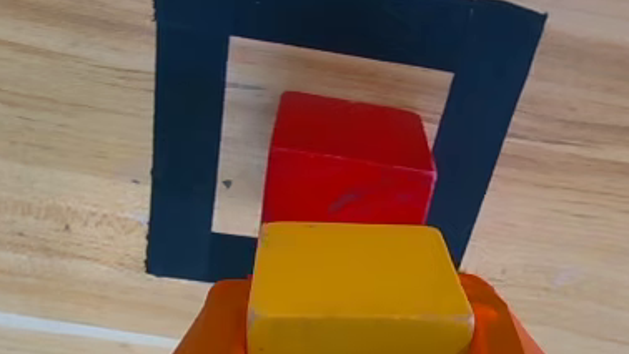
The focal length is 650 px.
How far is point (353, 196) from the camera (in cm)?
15.6
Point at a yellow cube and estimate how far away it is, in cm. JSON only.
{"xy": [358, 295], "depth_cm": 12.0}
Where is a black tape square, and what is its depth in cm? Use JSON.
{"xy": [190, 98], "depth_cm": 18.6}
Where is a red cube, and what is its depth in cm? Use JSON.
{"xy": [346, 163], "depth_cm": 15.1}
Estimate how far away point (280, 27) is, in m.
0.175
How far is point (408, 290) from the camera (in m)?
0.122
